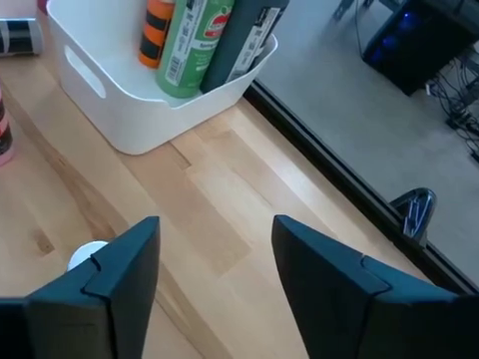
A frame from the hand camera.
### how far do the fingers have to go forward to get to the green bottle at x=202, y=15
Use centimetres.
21.6

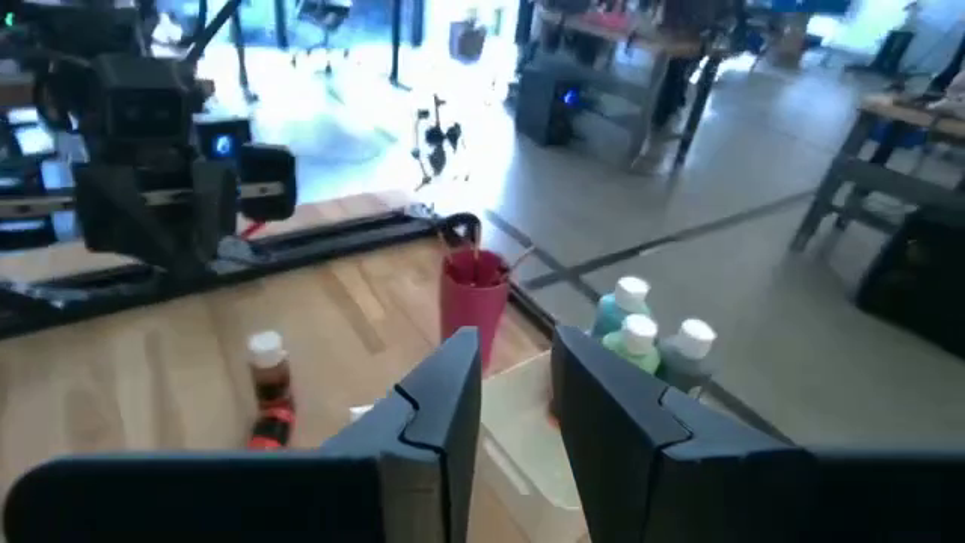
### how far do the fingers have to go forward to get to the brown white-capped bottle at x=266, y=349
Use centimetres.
27.9

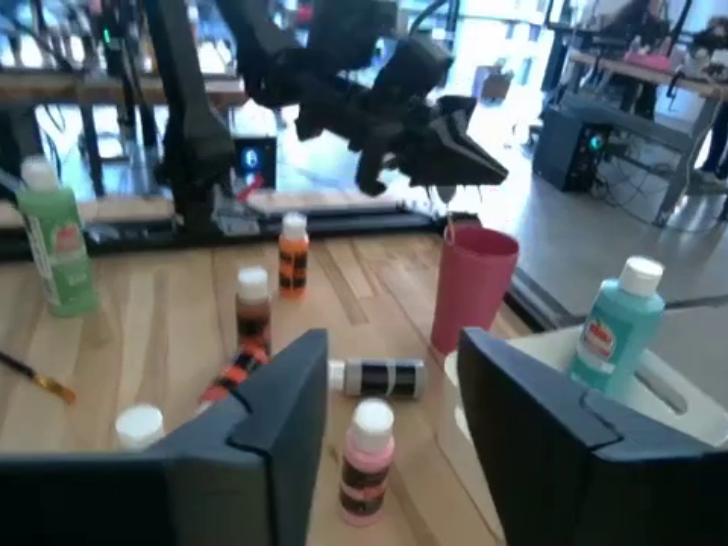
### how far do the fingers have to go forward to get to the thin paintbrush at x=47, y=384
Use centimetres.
27.9

